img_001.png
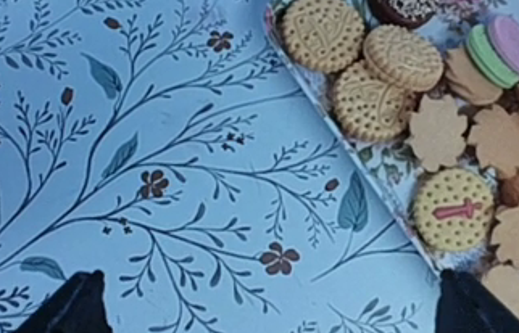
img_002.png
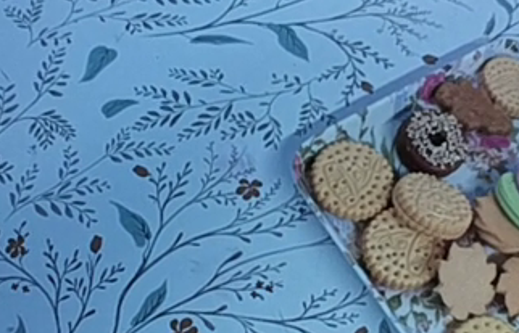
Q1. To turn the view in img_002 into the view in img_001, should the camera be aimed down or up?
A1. Down.

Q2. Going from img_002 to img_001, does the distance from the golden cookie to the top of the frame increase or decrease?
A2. Decrease.

